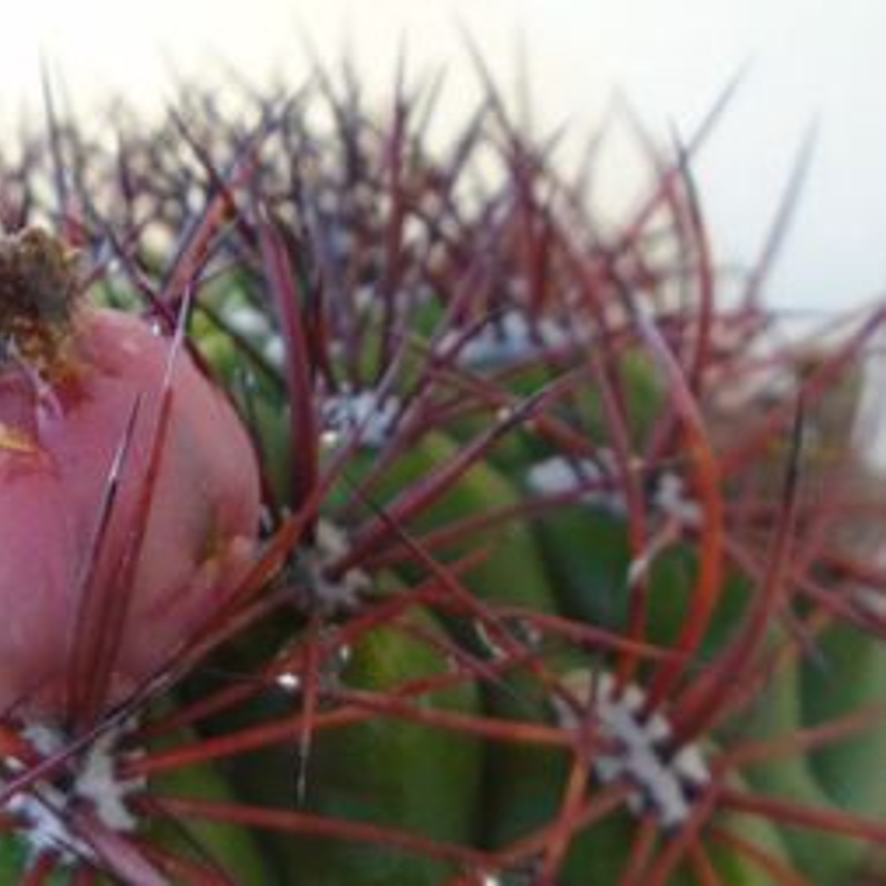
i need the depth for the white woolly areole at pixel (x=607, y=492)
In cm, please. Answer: 23.1 centimeters
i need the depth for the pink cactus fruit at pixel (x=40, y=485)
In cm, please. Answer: 18.5 centimeters
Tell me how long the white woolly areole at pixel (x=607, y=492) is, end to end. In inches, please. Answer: 0.5 inches
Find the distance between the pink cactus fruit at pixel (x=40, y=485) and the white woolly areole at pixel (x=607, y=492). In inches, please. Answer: 2.4 inches
